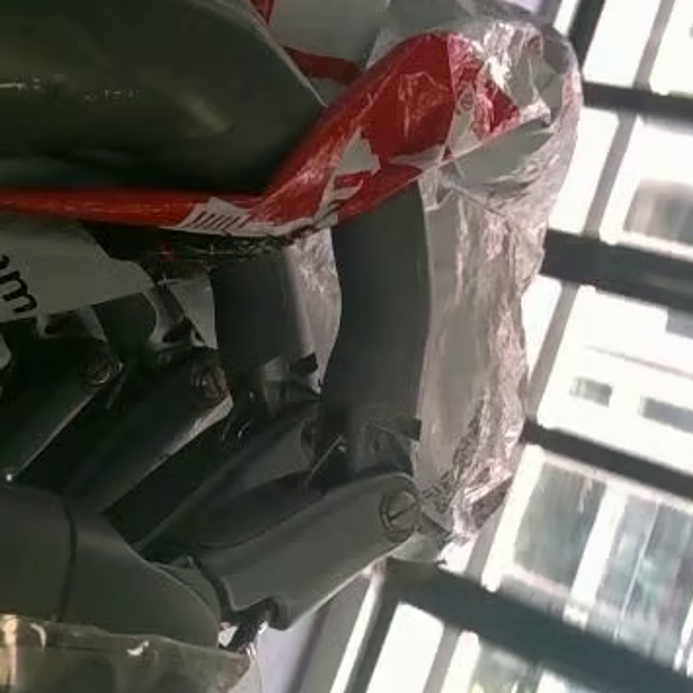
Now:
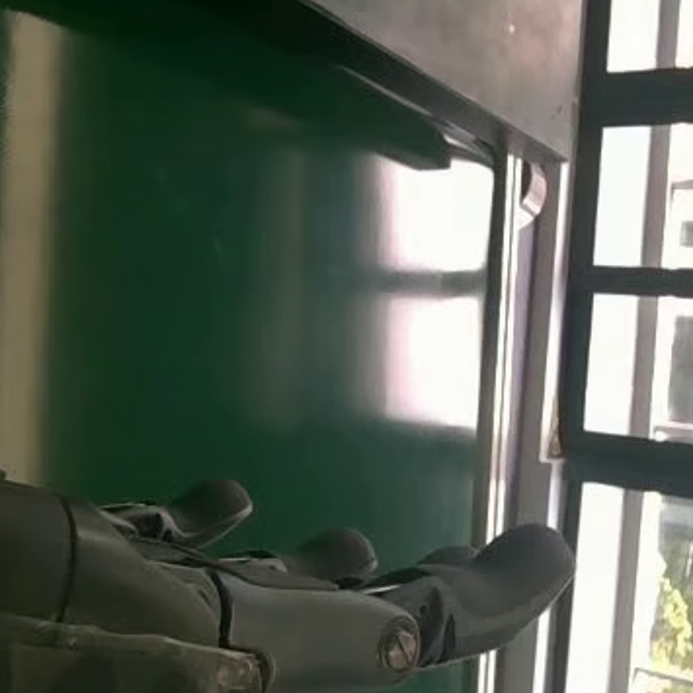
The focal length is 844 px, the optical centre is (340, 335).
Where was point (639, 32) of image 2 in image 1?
[579, 193]
